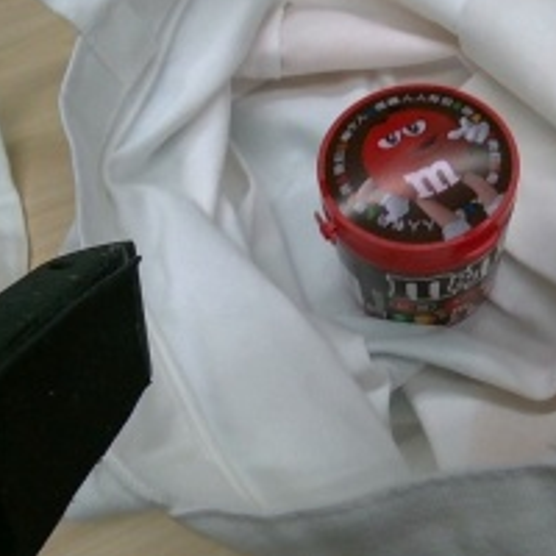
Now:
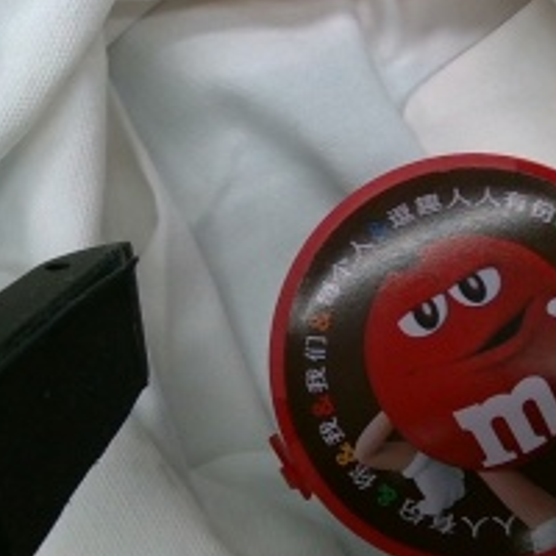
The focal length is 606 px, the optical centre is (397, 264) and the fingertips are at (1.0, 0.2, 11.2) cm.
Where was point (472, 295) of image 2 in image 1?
[412, 130]
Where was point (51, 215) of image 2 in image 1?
[197, 161]
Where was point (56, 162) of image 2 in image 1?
[202, 137]
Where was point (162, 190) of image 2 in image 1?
[253, 178]
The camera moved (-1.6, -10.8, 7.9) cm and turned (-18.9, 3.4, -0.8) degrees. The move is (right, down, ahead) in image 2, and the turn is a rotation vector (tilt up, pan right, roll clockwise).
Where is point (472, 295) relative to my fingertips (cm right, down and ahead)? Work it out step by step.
Match in image 1: (412, 130)
Lens distortion: small
Corrected for the turn = (412, 130) rotated by (18.9, -3.4, 0.8) degrees = (379, -106)
Shift in y = -106 - 295 = -401 px
Pixels from centre = -106 - 264 = -370 px
Depth = (focal length * move down - pixels from centre * move ahead) / shift = (606 * (-10.8) - (-370) * 7.9) / (-401) = (-6544.8 - (-2923)) / (-401) = -3621.8 / (-401) = 9.0 cm
Right of the camera = (x - centre x) * depth / focal length = (472 - 397) * 9.0 / 606 = 1.1 cm
Down from the camera = (y - centre y) * depth / focal length = (295 - 264) * 9.0 / 606 = 0.5 cm
From the fingertips = (right, down, depth) - fingertips = (1.1, 0.5, 9.0) - (1.0, 0.2, 11.2) = (0.1, 0.3, -2.2) cm
Would the fingertips close on that exact spot? yes
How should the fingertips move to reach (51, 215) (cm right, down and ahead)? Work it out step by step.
Match in image 1: (197, 161)
Lens distortion: small
Corrected for the turn = (197, 161) rotated by (18.9, -3.4, 0.8) degrees = (131, -75)
Shift in y = -75 - 215 = -290 px
Pixels from centre = -75 - 264 = -339 px
Depth = (focal length * move down - pixels from centre * move ahead) / shift = (606 * (-10.8) - (-339) * 7.9) / (-290) = (-6544.8 - (-2678.1)) / (-290) = -3866.7 / (-290) = 13.3 cm
Right of the camera = (x - centre x) * depth / focal length = (51 - 397) * 13.3 / 606 = -7.6 cm
Down from the camera = (y - centre y) * depth / focal length = (215 - 264) * 13.3 / 606 = -1.1 cm
From the fingertips = (right, down, depth) - fingertips = (-7.6, -1.1, 13.3) - (1.0, 0.2, 11.2) = (-8.6, -1.3, 2.1) cm
Would the fingertips close on that exact spot? no
